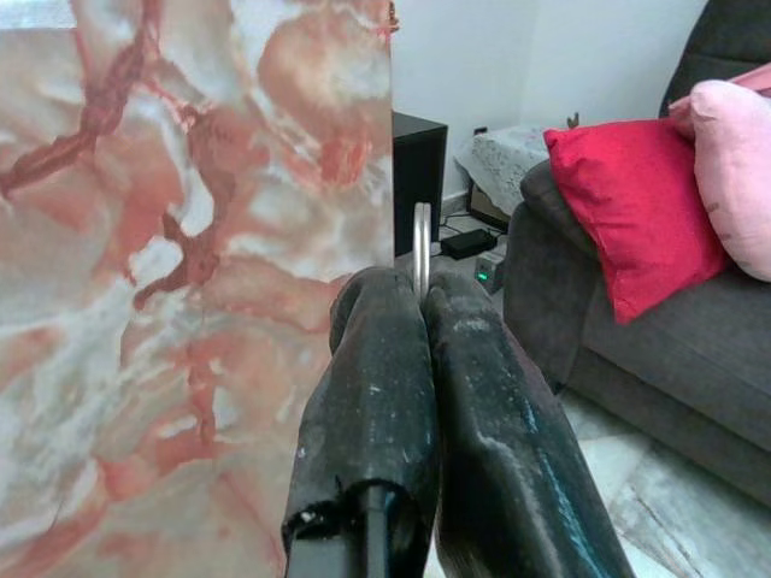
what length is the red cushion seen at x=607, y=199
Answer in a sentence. The longest measurement of the red cushion seen at x=607, y=199 is around 29.1 centimeters.
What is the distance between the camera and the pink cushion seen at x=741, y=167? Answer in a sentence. The distance from the camera to the pink cushion seen at x=741, y=167 is 65.4 centimeters.
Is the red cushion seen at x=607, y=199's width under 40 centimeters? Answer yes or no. Yes.
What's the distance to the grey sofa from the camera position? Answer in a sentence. The range from the camera to the grey sofa is 77.2 centimeters.
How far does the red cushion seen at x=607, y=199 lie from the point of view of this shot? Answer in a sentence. The camera depth at the red cushion seen at x=607, y=199 is 74.5 centimeters.
